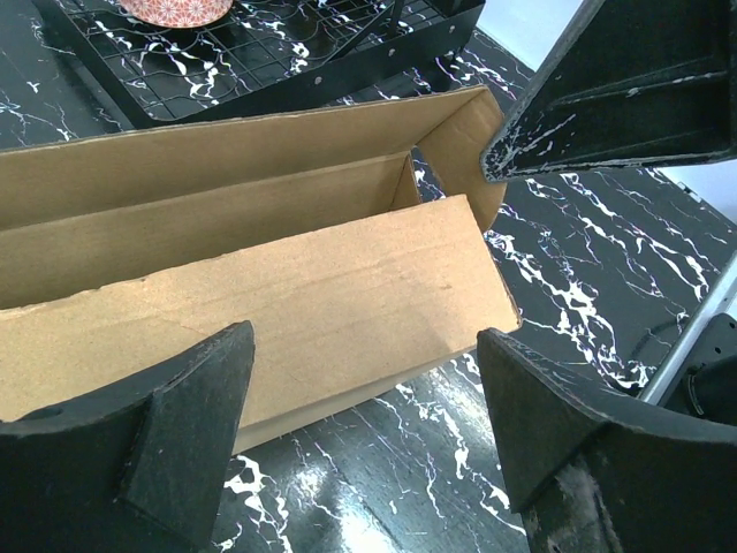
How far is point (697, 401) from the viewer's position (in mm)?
377

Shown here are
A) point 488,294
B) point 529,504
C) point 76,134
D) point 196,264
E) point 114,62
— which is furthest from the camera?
point 114,62

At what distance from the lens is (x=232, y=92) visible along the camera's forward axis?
1.501ft

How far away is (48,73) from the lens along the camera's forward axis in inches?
16.59

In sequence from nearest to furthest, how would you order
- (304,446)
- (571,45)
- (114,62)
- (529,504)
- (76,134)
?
(529,504) → (571,45) → (304,446) → (76,134) → (114,62)

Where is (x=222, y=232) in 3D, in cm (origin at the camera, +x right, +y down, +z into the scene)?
(-6.4, -2.1, 19.6)

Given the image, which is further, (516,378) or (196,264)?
(196,264)

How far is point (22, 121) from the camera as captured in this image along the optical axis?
0.39m

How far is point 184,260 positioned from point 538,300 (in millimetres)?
322

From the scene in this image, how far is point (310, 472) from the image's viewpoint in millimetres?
305

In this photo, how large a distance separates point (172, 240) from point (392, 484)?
22.5 centimetres

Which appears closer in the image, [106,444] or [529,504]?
[106,444]

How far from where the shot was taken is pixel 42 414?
6.9 cm

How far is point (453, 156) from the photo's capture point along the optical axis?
190 millimetres

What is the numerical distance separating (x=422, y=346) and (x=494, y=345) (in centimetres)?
4.0

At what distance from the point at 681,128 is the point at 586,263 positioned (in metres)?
0.34

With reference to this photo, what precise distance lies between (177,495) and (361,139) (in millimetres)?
141

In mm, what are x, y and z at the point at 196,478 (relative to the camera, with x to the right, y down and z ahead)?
(-39, 44, 99)

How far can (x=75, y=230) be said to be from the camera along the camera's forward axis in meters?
0.17

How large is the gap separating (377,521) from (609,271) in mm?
328

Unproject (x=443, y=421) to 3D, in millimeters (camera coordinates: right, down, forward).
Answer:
(56, 107, 342)

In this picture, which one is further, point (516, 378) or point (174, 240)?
point (174, 240)

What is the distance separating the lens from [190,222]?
18.5cm
